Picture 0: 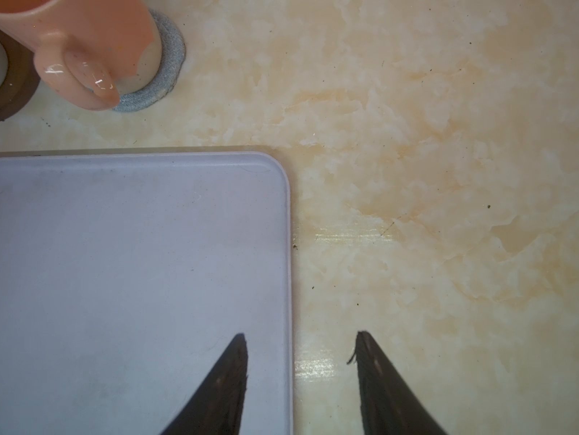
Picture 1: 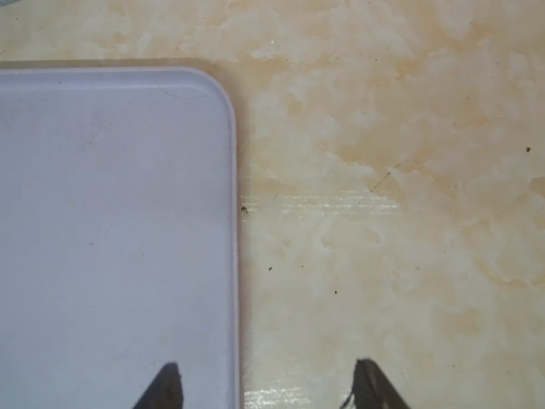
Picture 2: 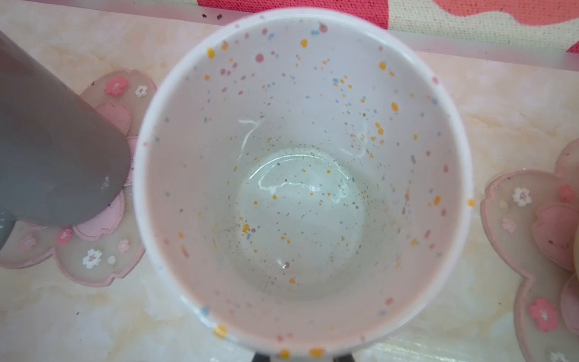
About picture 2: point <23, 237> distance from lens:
181mm.
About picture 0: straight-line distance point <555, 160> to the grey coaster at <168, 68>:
382mm.
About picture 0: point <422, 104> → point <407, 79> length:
28mm.
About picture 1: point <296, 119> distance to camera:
235mm.
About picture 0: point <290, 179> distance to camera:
232mm.
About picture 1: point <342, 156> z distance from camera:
235mm.
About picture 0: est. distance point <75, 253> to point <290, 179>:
210mm.
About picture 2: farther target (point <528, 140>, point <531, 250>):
Point <528, 140>.
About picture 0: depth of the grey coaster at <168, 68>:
242mm.
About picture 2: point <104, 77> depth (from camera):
223mm.
